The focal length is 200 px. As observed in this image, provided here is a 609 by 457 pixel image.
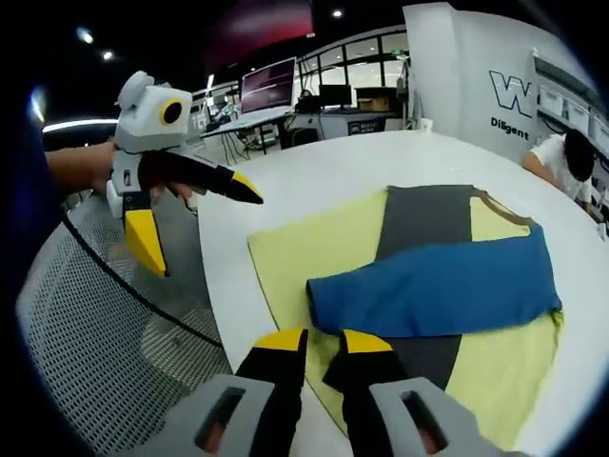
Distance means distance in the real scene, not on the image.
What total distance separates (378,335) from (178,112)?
0.289 metres

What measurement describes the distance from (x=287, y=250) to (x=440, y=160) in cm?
51.6

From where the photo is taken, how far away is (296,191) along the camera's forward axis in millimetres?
356

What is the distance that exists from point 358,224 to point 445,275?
0.424 ft

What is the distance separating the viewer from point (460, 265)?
0.178 meters

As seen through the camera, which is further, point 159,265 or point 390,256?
point 390,256

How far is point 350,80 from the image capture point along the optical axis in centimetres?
333.6

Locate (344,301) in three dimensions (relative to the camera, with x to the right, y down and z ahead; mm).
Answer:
(25, 53, 158)

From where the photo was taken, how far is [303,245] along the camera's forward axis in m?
0.237

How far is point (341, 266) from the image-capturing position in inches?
8.09

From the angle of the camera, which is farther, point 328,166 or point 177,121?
point 328,166

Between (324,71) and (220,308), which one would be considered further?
(324,71)

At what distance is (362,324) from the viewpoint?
0.479ft

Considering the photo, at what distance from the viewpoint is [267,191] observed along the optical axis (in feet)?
1.222

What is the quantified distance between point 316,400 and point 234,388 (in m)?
0.089

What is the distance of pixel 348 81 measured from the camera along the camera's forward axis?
337.8 cm

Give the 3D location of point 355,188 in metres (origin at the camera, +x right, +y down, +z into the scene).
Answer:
(0.073, -0.086, 0.346)
